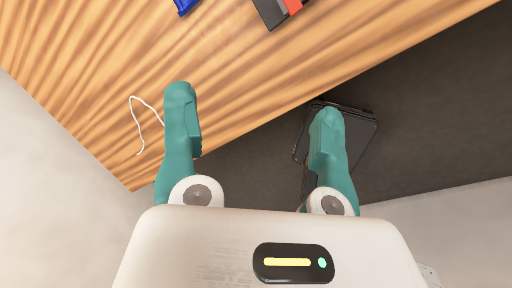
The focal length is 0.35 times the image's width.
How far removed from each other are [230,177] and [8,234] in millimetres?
1688

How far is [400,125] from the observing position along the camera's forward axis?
49.85 inches

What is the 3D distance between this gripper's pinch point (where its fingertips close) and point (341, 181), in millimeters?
64

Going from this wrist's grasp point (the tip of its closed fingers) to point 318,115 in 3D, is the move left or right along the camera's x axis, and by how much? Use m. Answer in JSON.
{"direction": "right", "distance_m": 0.037}

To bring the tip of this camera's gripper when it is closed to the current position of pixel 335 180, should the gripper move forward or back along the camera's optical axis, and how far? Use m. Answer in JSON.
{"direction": "back", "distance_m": 0.036}

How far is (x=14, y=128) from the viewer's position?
64.57 inches

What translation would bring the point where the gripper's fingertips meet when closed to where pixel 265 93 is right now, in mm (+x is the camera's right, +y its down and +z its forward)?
(31, -145, 518)

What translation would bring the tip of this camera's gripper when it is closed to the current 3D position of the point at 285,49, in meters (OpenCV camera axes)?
(0.084, -0.251, 0.435)

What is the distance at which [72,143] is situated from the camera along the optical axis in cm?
191.4

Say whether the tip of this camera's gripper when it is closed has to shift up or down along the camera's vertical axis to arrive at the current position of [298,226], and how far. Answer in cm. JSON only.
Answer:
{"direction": "down", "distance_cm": 4.3}

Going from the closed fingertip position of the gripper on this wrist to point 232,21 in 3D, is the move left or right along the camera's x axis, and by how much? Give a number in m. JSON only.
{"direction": "left", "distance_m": 0.069}

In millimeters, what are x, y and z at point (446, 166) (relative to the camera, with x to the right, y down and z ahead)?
(1300, 153, 1314)

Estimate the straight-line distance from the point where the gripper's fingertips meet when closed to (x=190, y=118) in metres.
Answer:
0.04

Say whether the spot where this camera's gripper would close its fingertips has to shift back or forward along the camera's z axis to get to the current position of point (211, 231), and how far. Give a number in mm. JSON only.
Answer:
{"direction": "back", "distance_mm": 77}

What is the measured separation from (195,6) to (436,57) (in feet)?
4.11

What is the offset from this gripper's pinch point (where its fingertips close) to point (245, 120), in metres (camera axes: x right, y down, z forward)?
(-0.040, -0.065, 0.592)

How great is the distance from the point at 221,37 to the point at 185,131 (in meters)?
0.60

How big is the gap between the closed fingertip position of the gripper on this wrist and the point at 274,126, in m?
1.42

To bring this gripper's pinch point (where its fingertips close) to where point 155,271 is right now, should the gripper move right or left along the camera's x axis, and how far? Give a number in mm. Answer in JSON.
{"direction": "left", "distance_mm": 20}

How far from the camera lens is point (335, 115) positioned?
0.368ft
